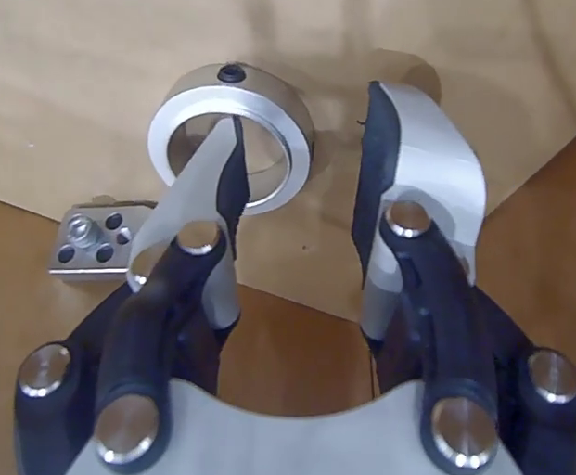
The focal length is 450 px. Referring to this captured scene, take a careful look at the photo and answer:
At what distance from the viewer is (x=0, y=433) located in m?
0.145

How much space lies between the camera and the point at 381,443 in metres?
0.063

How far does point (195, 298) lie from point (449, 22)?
93 millimetres

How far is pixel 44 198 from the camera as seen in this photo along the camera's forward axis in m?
0.174

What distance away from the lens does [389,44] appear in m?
0.115

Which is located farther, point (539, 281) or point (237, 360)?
point (237, 360)

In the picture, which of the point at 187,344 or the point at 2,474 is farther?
the point at 2,474

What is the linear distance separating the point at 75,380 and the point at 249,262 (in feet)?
0.382

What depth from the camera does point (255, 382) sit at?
183 mm

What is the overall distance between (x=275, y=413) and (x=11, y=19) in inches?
6.20

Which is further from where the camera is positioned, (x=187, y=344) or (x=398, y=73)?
(x=398, y=73)

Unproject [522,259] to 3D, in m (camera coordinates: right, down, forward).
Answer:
(0.075, 0.008, 0.145)

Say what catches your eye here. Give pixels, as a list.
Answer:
- silver metal ring (284, 124)

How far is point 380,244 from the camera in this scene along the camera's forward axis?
81 millimetres

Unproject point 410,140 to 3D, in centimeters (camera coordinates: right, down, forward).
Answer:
(2.3, -1.8, 8.6)

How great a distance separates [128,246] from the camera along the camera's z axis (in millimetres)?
162

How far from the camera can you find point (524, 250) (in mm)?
146

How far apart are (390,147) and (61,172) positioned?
12.6cm
